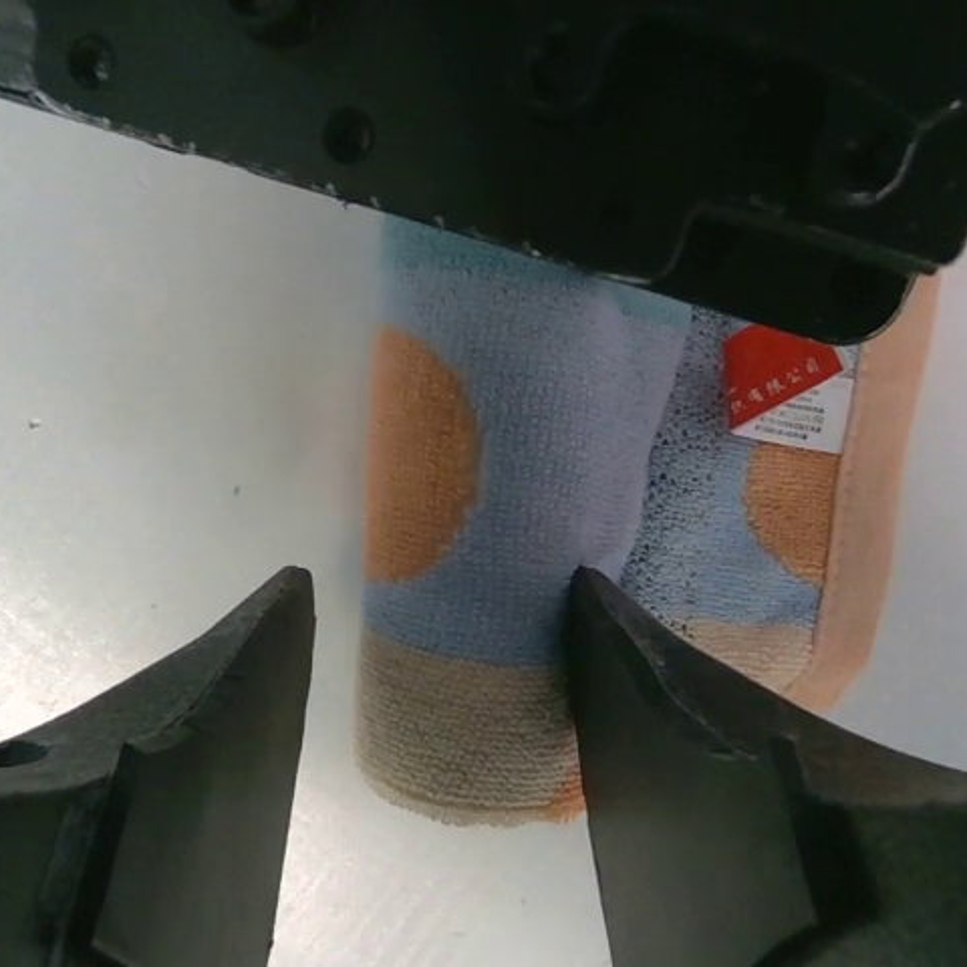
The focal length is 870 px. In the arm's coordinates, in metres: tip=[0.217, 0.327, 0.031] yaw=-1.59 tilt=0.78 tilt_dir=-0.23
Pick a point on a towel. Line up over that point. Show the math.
Towel: at (563, 462)
Going straight down, the gripper lands at: (439, 582)
Error right in the picture: about 0.017 m
Error up in the picture: about 0.021 m
Picture right, in the arm's axes = (cos(yaw), sin(yaw)) = (cos(-1.59), sin(-1.59)) = (-0.019, -1.000)
Picture up, in the arm's axes = (-sin(yaw), cos(yaw)) = (1.000, -0.019)
Move = error right * picture right + error up * picture up = 0.017 * (-0.019, -1.000) + 0.021 * (1.000, -0.019) = (0.021, -0.017) m
Goal = tip + move = (0.217, 0.327) + (0.021, -0.017) = (0.238, 0.310) m
Distance to move = sqrt(0.021^2 + (-0.017)^2) = 0.027 m
Lined up before moving (within 0.02 m)? 0.027 >= 0.02, so no
